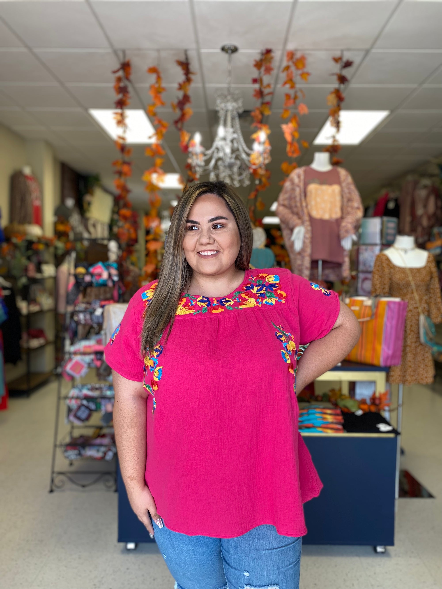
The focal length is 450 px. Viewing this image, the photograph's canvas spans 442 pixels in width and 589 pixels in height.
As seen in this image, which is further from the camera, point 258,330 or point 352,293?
point 352,293

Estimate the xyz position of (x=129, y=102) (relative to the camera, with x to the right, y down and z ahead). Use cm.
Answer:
(-90, -190, 449)

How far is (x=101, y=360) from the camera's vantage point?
281 centimetres

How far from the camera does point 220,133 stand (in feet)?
13.0

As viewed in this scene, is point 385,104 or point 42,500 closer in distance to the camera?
point 42,500

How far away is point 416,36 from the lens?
10.6 ft

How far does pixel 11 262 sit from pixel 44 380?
1515mm

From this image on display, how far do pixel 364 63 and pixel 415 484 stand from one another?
3.19 meters

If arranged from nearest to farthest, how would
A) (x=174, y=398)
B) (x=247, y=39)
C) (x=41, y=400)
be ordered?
(x=174, y=398) → (x=247, y=39) → (x=41, y=400)

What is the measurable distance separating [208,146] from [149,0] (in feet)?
11.1

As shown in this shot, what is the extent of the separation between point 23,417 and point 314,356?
3725 mm

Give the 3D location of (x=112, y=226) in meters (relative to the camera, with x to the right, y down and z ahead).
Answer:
(-2.09, -1.31, 8.78)

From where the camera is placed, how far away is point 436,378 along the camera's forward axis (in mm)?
6066

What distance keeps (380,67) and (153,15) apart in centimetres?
191

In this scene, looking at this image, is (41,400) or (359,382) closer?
(359,382)

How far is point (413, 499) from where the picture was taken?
282cm

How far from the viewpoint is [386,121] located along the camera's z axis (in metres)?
5.04

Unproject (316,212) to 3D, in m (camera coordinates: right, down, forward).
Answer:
(0.70, -0.60, 3.31)

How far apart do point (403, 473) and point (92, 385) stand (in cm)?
220

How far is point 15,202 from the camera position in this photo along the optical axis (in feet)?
17.2

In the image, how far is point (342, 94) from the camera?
4.14 metres

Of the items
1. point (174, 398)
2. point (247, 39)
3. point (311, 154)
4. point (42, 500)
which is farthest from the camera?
point (311, 154)

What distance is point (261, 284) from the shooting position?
51.8 inches
